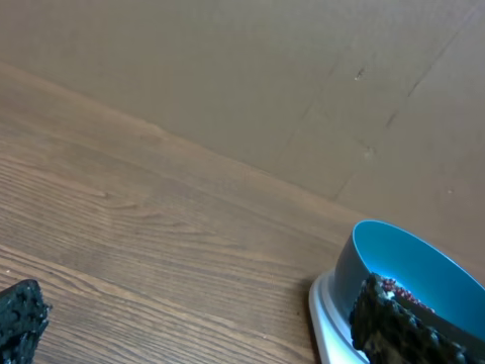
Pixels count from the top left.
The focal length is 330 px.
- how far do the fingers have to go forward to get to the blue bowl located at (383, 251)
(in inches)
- 9.7 inches
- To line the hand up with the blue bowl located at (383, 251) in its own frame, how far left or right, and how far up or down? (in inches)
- 8.4 inches to the right; 6.9 inches down
